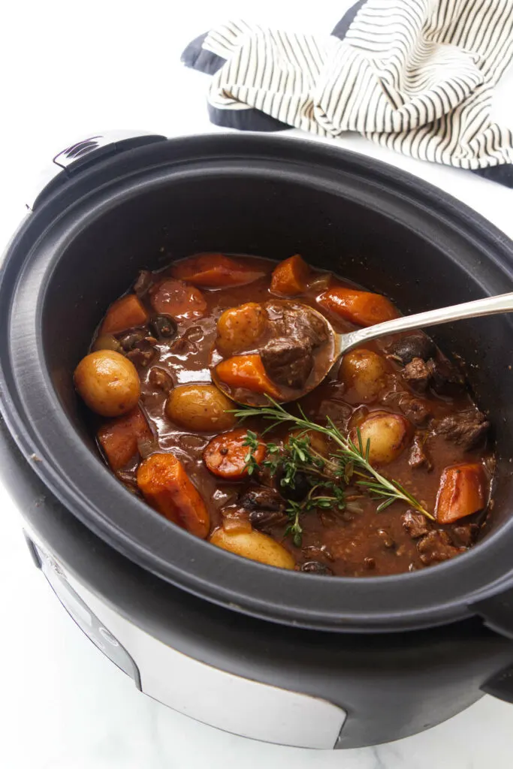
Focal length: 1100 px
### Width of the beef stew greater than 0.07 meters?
yep

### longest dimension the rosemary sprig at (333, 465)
0.12 meters

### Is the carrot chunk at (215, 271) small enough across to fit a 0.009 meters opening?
nope

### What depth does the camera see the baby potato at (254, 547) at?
0.55 meters

